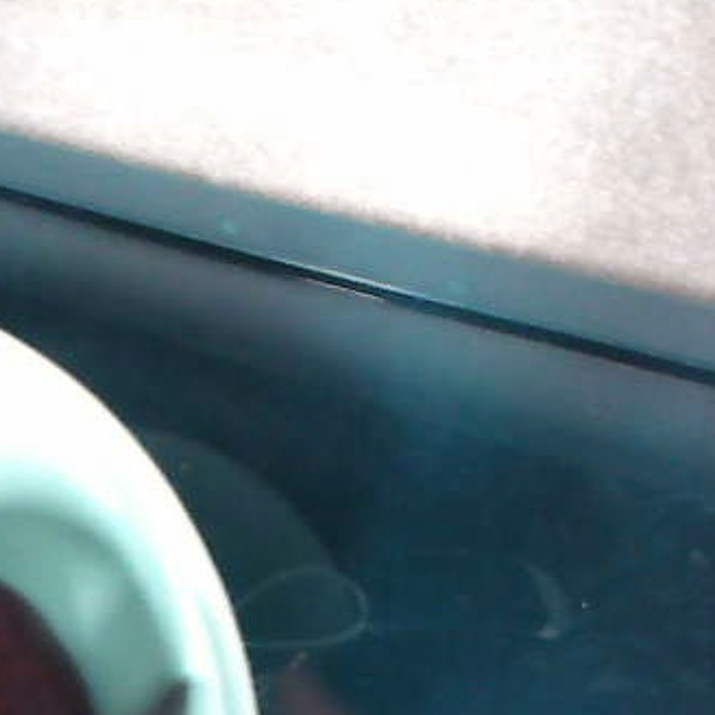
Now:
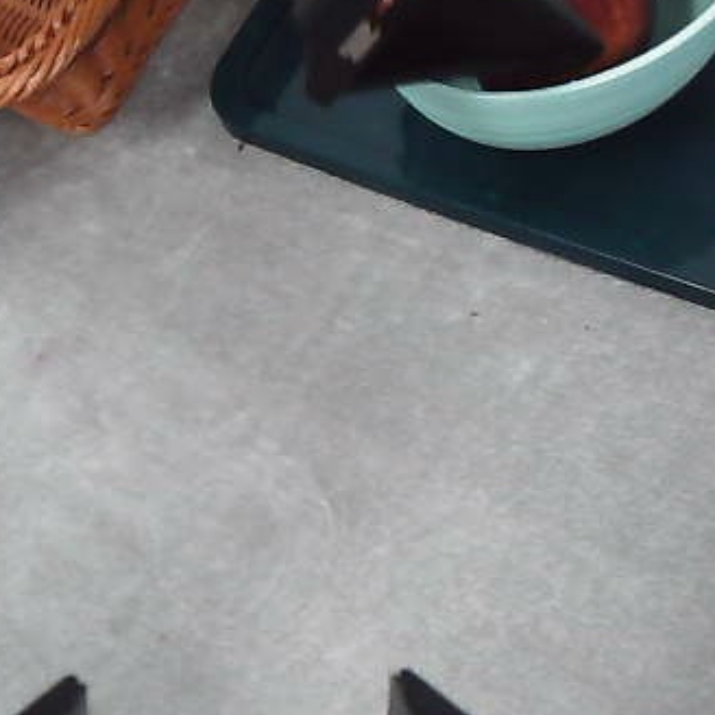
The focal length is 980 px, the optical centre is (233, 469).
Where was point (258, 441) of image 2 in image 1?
out of view
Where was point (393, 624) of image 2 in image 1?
out of view
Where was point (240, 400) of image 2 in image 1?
out of view
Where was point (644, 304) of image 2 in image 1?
out of view
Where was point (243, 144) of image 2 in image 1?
out of view
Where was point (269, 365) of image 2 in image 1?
out of view
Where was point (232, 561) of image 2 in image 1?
out of view
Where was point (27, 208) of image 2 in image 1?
out of view
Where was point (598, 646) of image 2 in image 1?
out of view
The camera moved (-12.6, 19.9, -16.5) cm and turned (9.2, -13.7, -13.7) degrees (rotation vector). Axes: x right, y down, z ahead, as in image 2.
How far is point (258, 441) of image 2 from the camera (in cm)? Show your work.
Match in image 1: out of view, so can't triangulate
Depth by eye ≈ 32.4 cm
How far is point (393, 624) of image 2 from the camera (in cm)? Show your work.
Match in image 1: out of view, so can't triangulate
Depth by eye ≈ 28.8 cm
